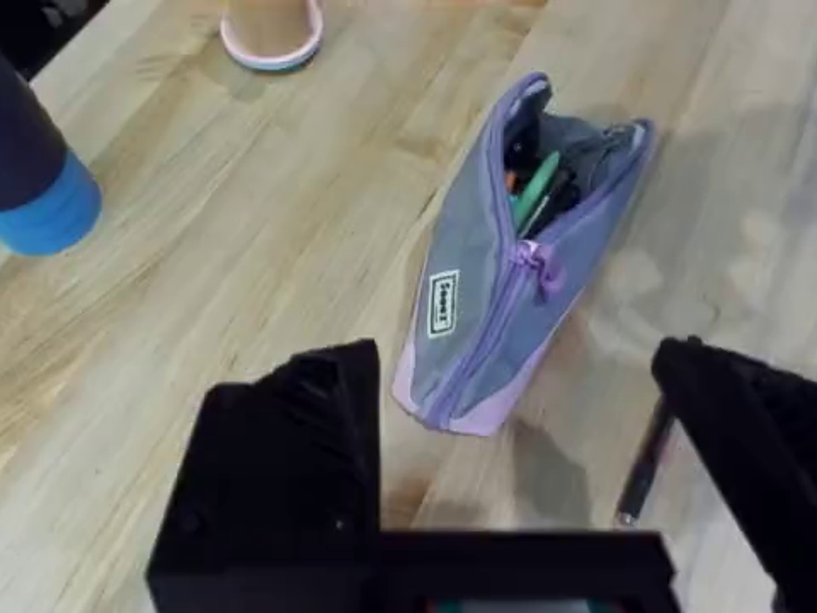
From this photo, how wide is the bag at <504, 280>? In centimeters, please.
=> Just about 10 centimeters.
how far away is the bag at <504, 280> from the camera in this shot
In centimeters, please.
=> Its depth is about 32 centimeters.
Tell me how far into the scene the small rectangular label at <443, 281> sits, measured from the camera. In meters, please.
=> Close to 0.36 meters.
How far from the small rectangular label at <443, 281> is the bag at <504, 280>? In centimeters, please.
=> approx 5 centimeters
